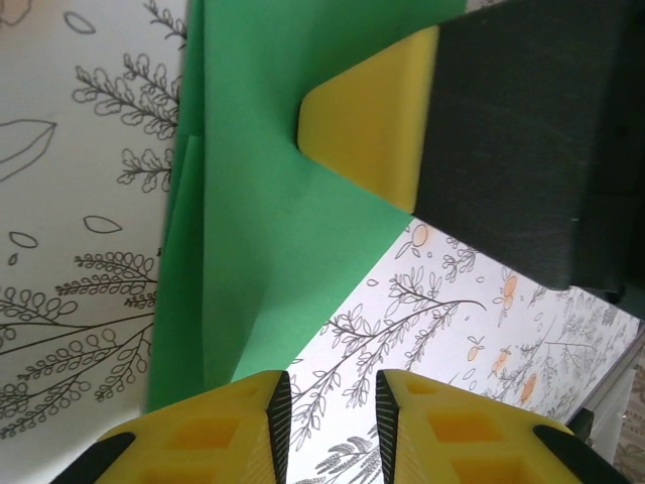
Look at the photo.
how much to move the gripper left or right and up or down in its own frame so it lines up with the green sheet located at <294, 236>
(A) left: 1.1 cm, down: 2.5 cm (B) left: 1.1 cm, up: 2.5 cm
(B)

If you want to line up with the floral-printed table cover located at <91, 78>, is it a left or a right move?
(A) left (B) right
(A)

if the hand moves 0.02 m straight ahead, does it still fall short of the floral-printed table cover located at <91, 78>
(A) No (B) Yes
(A)

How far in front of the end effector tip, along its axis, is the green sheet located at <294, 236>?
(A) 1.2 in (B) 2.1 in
(A)

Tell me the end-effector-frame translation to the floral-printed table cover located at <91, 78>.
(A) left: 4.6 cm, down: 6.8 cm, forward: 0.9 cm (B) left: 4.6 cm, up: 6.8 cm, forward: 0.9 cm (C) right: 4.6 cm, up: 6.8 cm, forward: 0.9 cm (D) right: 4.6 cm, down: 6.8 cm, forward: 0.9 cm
(B)

